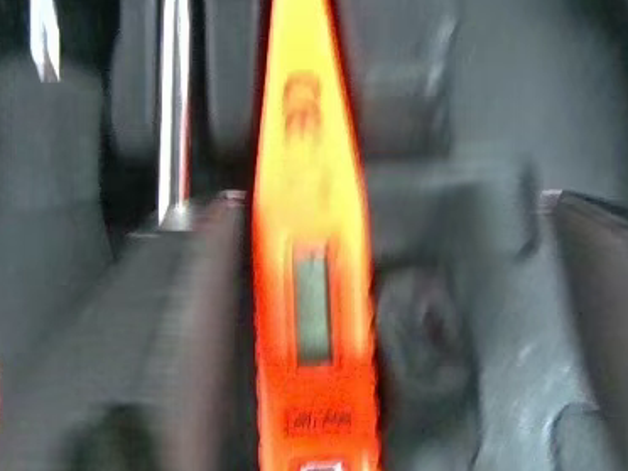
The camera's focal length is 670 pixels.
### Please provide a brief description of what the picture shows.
The picture shows a long orange tool with a small rectangular window, lying in a dark moulded tray beside a thin shiny rod.

### How far does the tester screwdriver at column 313, row 277 lie from the point of view of this shot?
About 100 millimeters.

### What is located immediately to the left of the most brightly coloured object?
A thin, shiny rod

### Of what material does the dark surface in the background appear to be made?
It appears to be made of moulded plastic.

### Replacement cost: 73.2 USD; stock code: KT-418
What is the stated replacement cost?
The stated replacement cost is 73.2 USD.

